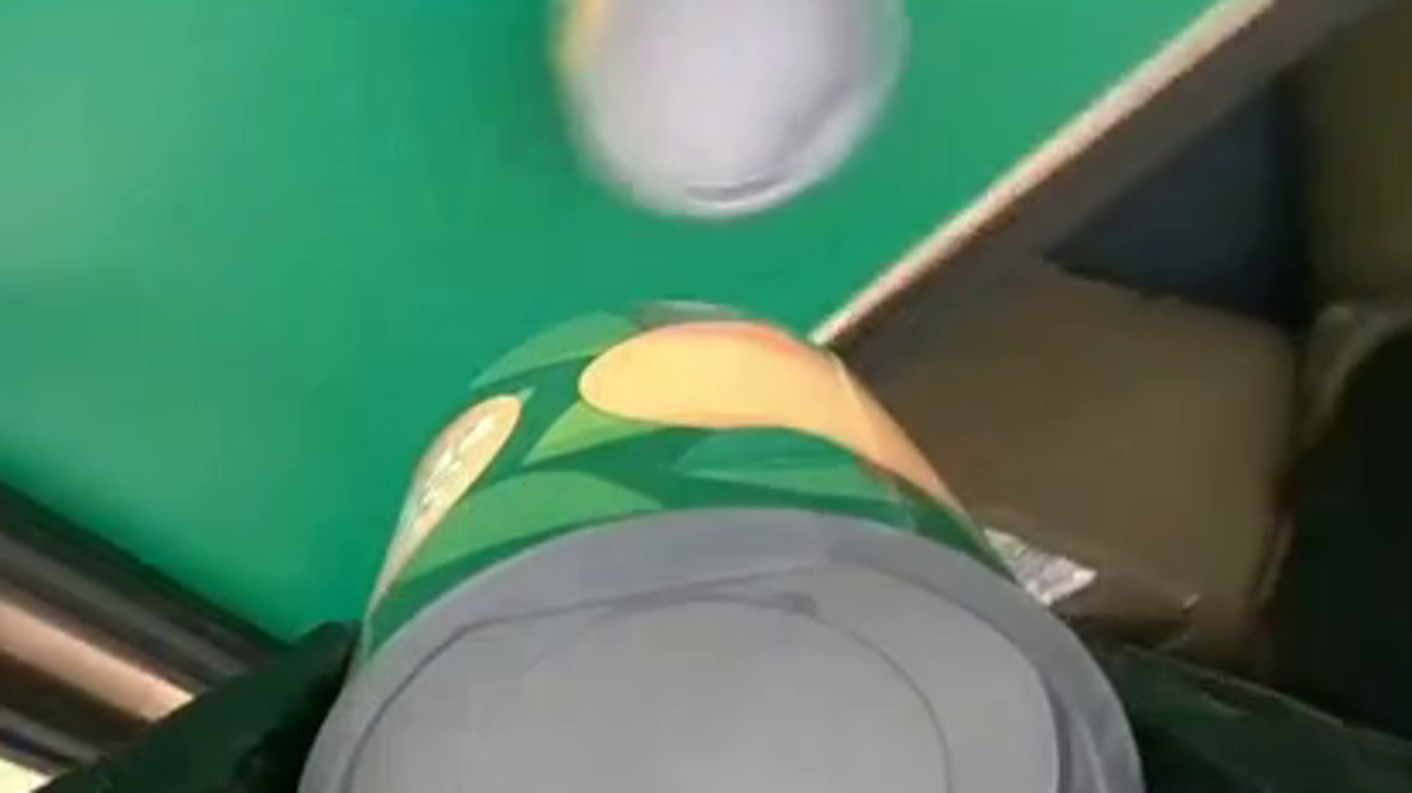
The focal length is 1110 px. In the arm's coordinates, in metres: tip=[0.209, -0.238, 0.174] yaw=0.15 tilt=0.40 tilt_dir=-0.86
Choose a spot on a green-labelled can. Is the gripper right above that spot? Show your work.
Green-labelled can: at (719, 777)
Going straight down, the gripper lands at: (690, 671)
Gap right in the picture ≈ -0.005 m, ignoring height (the point only appears right of the landing spot because of the viewpoint)
Gap up in the picture ≈ 0.013 m, ignoring height (the point only appears below the landing spot because of the viewpoint)
Picture right, in the arm's axes = (cos(yaw), sin(yaw)) = (cos(0.15), sin(0.15)) = (0.989, 0.149)
Picture up, in the arm's axes = (-sin(yaw), cos(yaw)) = (-0.149, 0.989)
Move = gap right × picture right + gap up × picture up = -0.005 × (0.989, 0.149) + 0.013 × (-0.149, 0.989) = (-0.007, 0.012) m
New position = tip + move = (0.209, -0.238) + (-0.007, 0.012) = (0.202, -0.226) m
Distance to move = √((-0.007)² + 0.012²) = 0.014 m
Lined up (within 0.02 m)? 0.014 < 0.02, so yes
